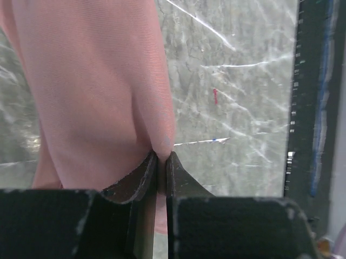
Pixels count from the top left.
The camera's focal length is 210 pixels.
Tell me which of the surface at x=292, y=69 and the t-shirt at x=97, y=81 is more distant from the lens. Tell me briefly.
The surface at x=292, y=69 is further away.

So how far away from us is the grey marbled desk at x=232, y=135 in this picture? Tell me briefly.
The depth is 24.2 cm.

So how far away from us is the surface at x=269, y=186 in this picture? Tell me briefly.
Around 28.7 cm.

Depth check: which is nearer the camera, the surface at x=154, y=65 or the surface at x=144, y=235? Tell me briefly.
The surface at x=144, y=235 is closer.

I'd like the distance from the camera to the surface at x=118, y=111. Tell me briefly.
It's 13.4 cm away.

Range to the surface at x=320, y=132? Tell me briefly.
Roughly 31.9 cm from the viewpoint.

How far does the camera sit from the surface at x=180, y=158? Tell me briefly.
Around 21.3 cm.

